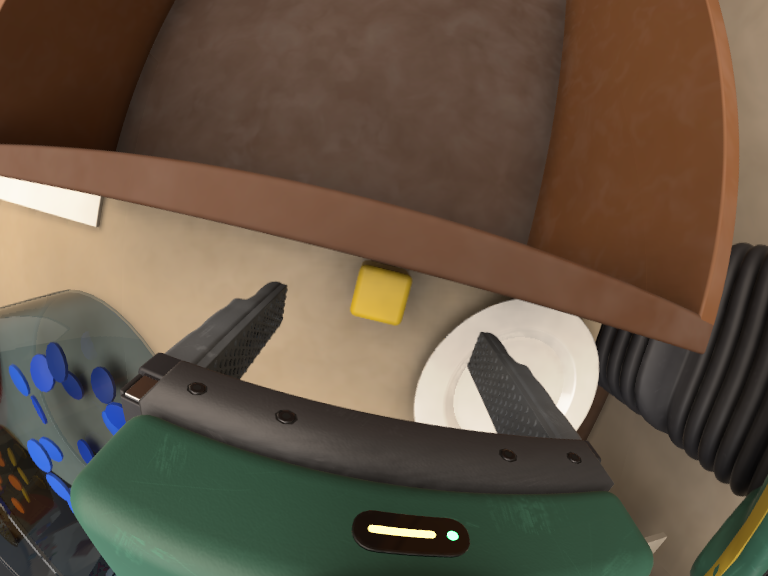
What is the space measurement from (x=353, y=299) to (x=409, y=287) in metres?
0.050

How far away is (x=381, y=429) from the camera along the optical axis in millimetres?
68

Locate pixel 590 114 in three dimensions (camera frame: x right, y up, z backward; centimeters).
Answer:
(18.4, 15.4, -22.9)

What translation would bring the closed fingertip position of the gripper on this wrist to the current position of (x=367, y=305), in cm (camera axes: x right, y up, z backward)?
(-1.3, 0.7, -10.6)

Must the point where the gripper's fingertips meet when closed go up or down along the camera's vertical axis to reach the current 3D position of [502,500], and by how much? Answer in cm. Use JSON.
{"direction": "down", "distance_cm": 1.8}

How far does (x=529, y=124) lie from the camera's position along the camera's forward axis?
0.304m

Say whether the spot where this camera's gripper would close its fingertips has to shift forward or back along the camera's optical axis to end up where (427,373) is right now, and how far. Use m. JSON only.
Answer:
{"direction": "forward", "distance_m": 0.158}

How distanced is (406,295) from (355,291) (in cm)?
4.5

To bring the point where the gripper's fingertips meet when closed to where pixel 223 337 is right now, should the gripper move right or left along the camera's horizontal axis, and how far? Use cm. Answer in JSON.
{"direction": "left", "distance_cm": 5.4}

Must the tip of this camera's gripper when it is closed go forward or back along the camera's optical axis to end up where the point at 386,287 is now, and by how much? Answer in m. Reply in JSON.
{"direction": "forward", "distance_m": 0.104}

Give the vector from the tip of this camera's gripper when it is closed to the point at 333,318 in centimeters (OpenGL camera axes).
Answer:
(-5.2, -1.0, -16.4)

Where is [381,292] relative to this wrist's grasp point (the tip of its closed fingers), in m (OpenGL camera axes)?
(-0.001, 0.019, -0.105)

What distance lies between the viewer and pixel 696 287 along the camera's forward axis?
0.112 meters

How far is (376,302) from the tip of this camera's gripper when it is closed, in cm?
10.6

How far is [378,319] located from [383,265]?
2.12 inches

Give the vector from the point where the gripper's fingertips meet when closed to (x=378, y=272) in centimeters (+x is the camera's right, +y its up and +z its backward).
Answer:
(-0.3, 3.6, -10.2)

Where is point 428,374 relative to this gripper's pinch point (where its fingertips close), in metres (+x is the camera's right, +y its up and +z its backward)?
(0.049, -0.069, -0.159)

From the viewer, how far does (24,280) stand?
326 millimetres

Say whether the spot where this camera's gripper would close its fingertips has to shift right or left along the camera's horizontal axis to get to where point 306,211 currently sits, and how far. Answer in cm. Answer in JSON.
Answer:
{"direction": "left", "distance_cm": 2.2}

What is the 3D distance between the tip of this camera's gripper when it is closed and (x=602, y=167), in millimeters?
208
